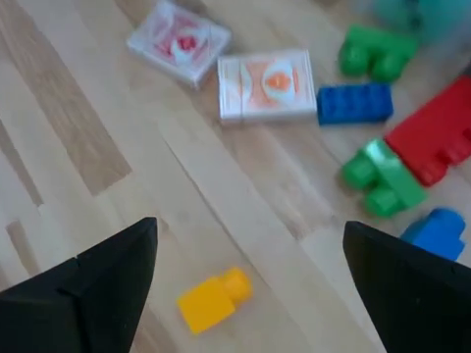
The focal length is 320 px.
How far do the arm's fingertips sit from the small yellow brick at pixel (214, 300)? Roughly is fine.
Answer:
0.16m in a straight line.
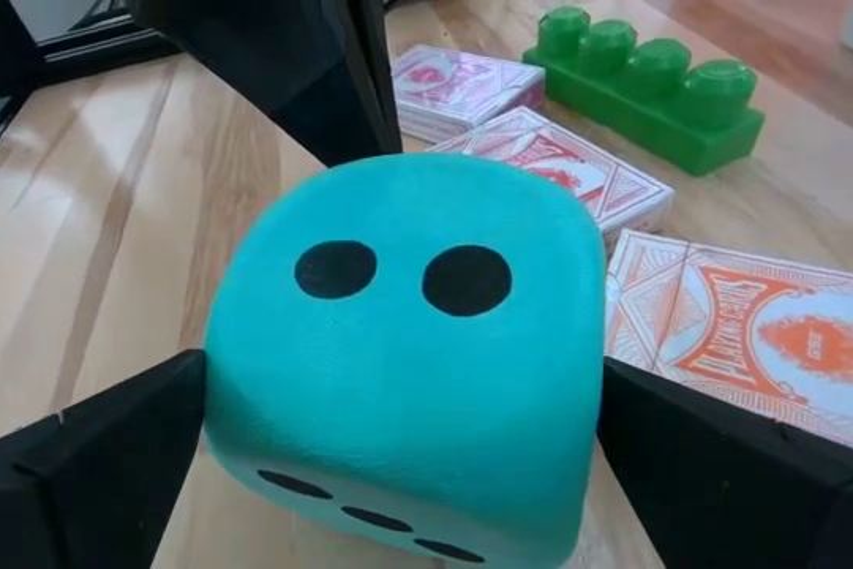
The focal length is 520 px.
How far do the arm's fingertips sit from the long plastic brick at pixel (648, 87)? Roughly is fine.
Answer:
0.21m in a straight line.
